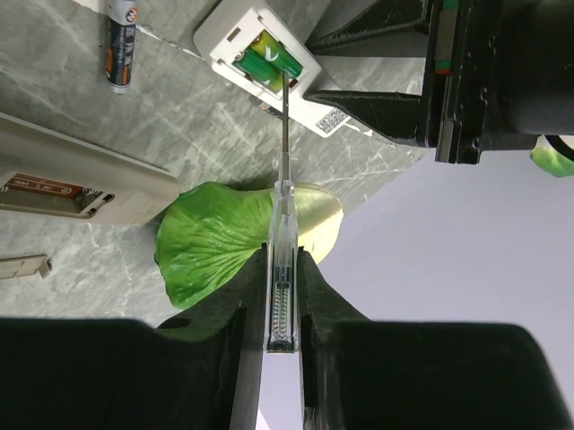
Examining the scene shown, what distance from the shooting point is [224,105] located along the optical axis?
0.21 m

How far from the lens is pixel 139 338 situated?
0.115 feet

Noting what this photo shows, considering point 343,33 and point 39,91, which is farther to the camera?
point 343,33

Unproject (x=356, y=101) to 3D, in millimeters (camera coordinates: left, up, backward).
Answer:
(-32, 57, -181)

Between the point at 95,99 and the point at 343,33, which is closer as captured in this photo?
the point at 95,99

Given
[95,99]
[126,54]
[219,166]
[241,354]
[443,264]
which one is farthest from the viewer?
[443,264]

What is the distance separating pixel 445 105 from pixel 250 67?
90mm

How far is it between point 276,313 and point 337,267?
0.64m

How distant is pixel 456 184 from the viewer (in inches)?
25.30

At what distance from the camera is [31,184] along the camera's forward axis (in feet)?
0.55

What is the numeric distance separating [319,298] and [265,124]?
18.8 centimetres

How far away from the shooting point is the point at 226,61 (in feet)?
0.52

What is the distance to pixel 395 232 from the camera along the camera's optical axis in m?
0.70

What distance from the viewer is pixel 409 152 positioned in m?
0.56

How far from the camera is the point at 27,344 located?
0.110 feet

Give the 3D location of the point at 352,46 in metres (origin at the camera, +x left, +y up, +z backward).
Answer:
(-0.031, 0.088, -0.185)

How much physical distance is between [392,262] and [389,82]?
46.0cm
